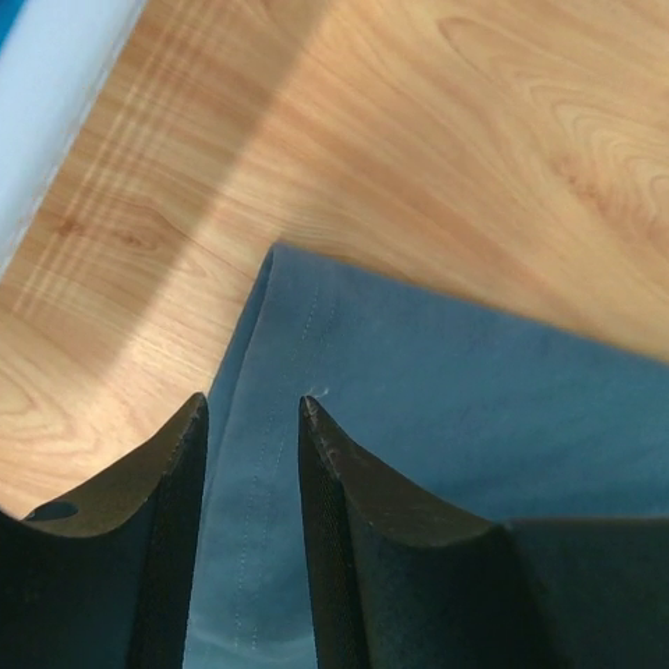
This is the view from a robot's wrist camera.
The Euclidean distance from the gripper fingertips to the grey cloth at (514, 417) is 9.6 cm.
